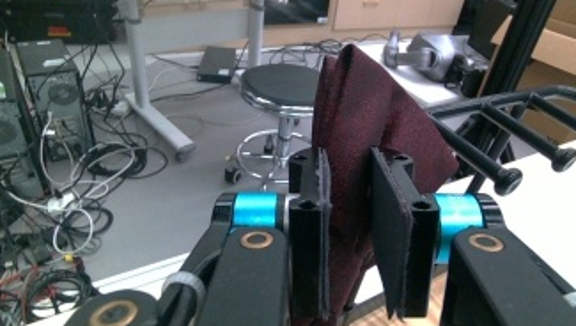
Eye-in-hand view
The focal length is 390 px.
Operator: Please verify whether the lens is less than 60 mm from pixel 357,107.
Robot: No
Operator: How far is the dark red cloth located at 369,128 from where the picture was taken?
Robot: It's about 115 mm away.
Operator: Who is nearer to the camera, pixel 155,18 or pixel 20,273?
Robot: Pixel 20,273.
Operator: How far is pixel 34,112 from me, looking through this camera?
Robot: It's 1302 mm away.
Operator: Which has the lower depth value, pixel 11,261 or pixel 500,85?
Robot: It looks like pixel 11,261 is nearer.
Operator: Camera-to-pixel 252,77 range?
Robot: Roughly 1193 mm from the viewpoint.
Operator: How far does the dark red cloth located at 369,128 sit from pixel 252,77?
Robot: 1115 mm or so.
